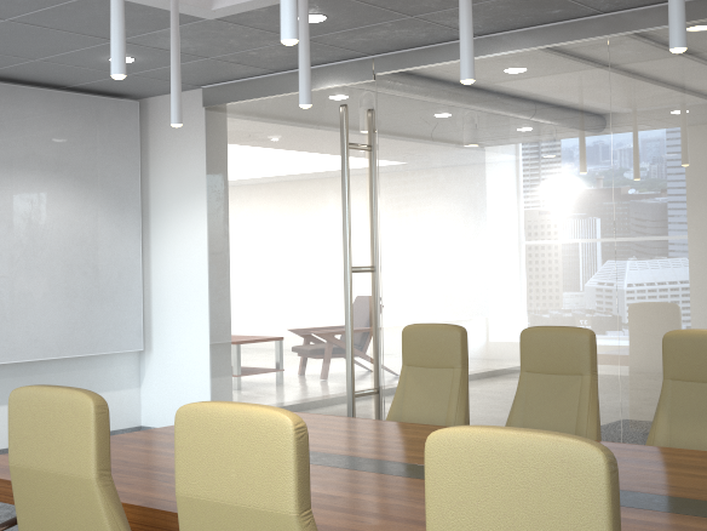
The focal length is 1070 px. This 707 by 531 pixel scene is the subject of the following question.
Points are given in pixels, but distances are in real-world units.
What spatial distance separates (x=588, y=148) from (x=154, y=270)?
15.3 ft

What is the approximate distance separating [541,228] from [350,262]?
1.65 metres

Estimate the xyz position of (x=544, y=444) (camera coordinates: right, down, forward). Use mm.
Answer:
(394, 370, 2296)

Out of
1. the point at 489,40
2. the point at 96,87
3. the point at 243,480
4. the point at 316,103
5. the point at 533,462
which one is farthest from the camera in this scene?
the point at 96,87

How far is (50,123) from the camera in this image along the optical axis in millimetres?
9616

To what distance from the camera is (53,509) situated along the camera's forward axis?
3.32m

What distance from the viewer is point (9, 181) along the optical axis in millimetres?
9243

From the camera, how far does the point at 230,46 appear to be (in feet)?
27.3

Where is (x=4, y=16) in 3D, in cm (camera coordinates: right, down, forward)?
(-236, -168, 704)

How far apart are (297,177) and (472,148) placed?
5.79 feet

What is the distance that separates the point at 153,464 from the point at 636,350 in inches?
160

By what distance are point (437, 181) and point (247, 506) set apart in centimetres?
602

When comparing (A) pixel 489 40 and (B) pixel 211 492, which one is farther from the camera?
(A) pixel 489 40

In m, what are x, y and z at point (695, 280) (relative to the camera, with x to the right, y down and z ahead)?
(2.27, 0.10, 7.42)

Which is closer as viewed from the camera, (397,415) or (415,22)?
(397,415)

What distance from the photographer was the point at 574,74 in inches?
311

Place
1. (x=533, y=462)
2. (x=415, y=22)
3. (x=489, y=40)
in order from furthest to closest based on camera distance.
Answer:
(x=489, y=40) > (x=415, y=22) > (x=533, y=462)

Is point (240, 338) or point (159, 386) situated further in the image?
point (159, 386)

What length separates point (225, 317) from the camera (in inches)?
393

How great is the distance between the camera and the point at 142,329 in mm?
10488

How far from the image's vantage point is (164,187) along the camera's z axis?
34.5ft

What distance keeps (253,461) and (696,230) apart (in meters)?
5.33

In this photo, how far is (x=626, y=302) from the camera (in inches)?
303
